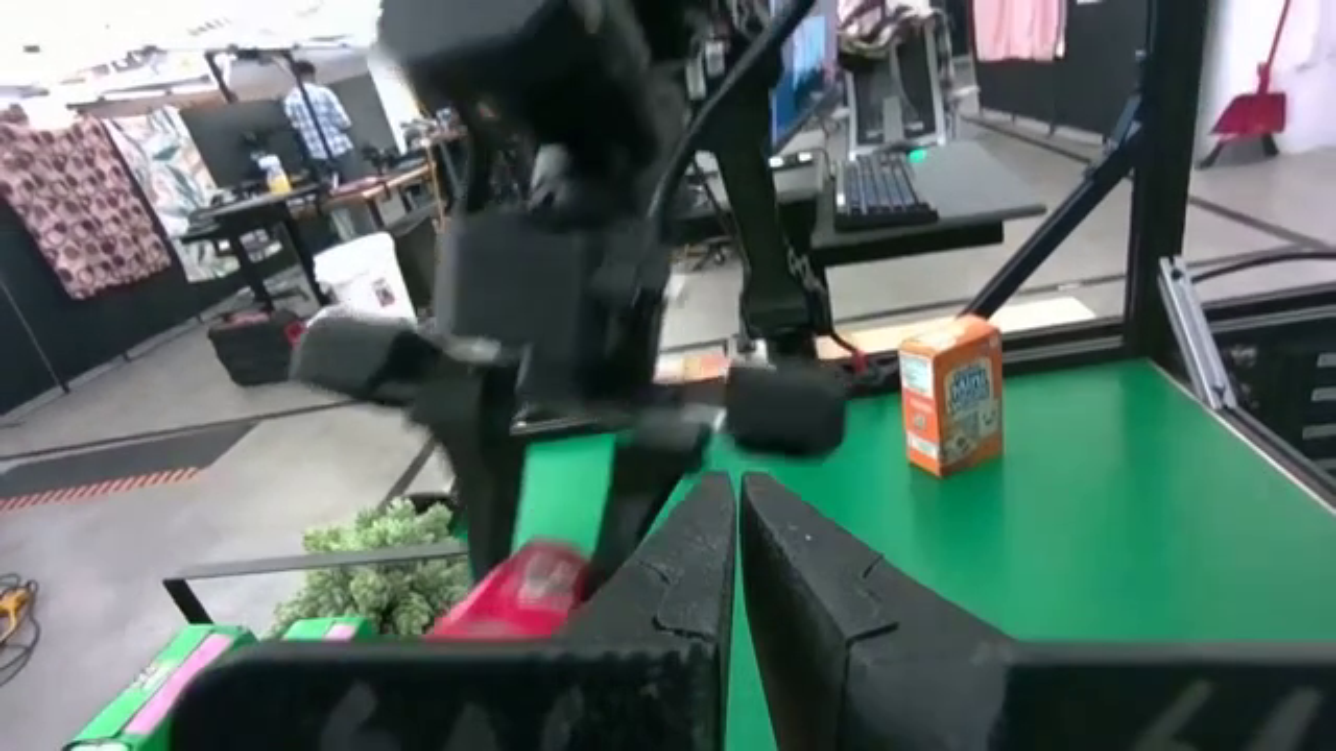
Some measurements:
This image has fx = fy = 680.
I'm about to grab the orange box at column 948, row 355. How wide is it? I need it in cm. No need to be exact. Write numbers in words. eight centimetres
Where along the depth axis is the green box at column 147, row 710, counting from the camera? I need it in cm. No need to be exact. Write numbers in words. thirty centimetres
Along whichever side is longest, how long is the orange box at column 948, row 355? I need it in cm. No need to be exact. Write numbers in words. thirteen centimetres
